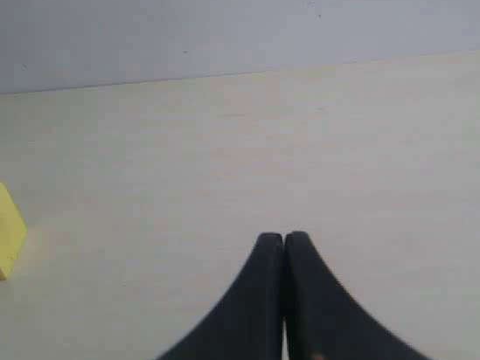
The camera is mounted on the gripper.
**Question:** how far in front of the tool tip is the yellow cube, along the approach
A) 47.7 cm
B) 23.5 cm
**Answer:** B)

**Question:** How far apart sideways are the gripper tips and the yellow cube, and in what direction?
A) left by 23.5 cm
B) right by 23.5 cm
**Answer:** A)

